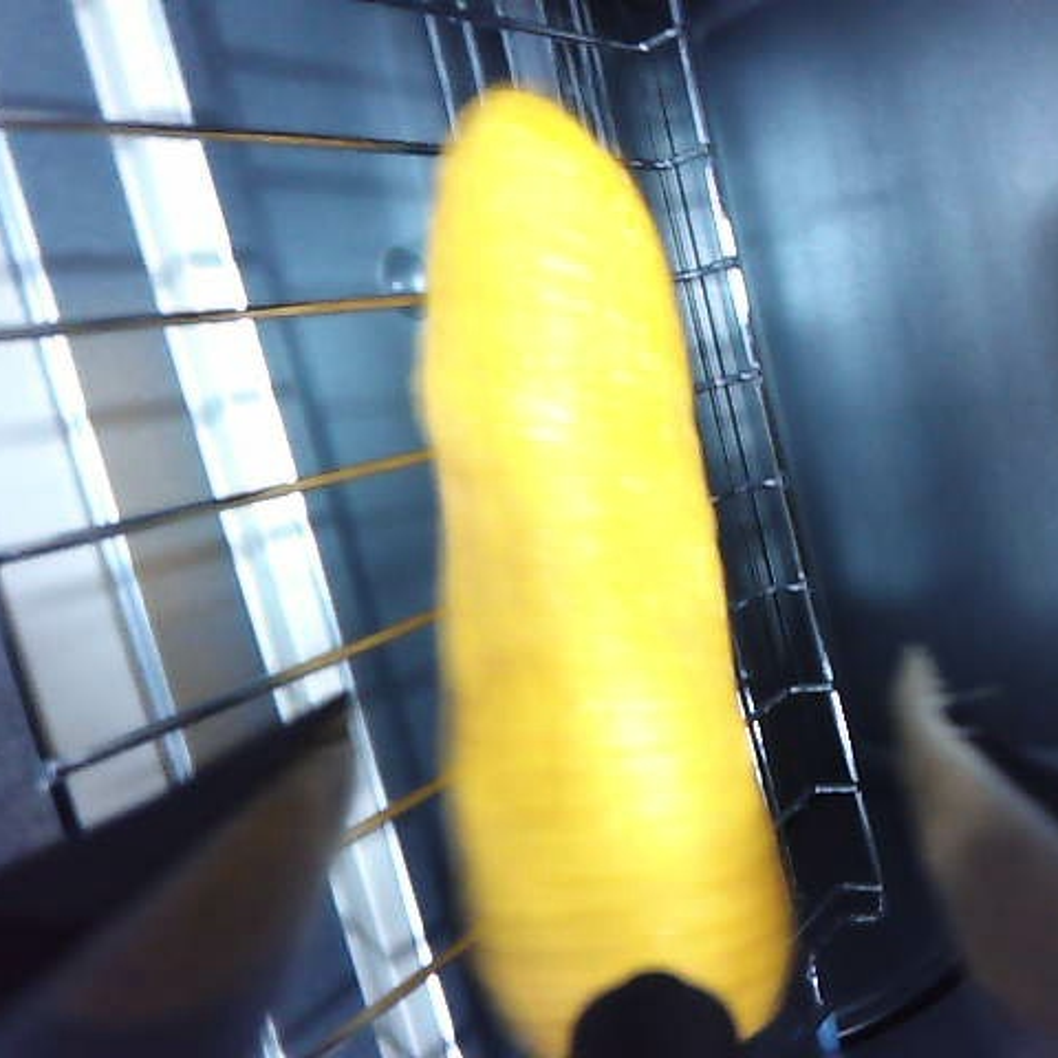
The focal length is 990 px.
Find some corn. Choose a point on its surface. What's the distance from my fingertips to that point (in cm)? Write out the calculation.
Where the fingertips would meet: at (638, 717), depth ≈ 13.4 cm
Corn: at (589, 664), depth ≈ 12.4 cm
Ahead = object depth - fingertip depth = 12.4 - 13.4 = -1.0 cm
Right of the fingertips ≈ -0.6 cm
Down from the fingertips ≈ -0.9 cm
Straight-line distance = √(ahead² + right² + down²) = √((-1.0)² + (-0.6)² + (-0.9)²) = 1.5 cm
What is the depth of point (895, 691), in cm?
31.4
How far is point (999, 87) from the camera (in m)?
0.258
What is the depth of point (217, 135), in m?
0.212
